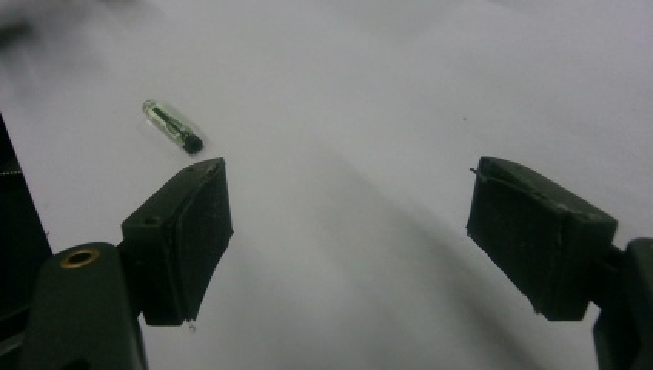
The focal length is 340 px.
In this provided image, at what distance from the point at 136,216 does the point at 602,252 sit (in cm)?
9.6

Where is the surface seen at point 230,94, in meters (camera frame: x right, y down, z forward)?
(-0.055, -0.052, 0.193)

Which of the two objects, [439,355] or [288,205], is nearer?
[439,355]

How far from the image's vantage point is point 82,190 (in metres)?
0.192

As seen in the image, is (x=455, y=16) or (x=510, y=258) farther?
(x=455, y=16)

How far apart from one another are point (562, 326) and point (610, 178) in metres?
0.057

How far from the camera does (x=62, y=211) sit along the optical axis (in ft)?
0.620

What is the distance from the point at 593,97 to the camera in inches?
5.30

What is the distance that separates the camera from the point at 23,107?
24.8cm

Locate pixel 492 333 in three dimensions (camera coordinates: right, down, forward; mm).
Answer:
(54, 49, 109)

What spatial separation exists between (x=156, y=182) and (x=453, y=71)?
16.2 cm

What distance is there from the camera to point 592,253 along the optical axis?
0.221 ft

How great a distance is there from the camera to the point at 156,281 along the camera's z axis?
0.069 meters

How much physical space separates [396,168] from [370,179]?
12mm

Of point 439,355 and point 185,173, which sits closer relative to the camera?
point 185,173

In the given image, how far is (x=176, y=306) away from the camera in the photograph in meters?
0.071

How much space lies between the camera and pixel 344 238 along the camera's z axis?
137mm
